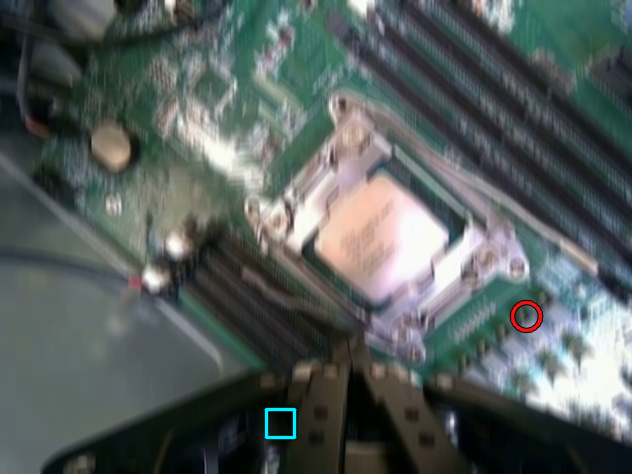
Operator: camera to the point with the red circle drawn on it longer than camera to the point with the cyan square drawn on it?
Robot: Yep
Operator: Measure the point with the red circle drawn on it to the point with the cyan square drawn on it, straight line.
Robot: Estimated: 11.1 centimeters.
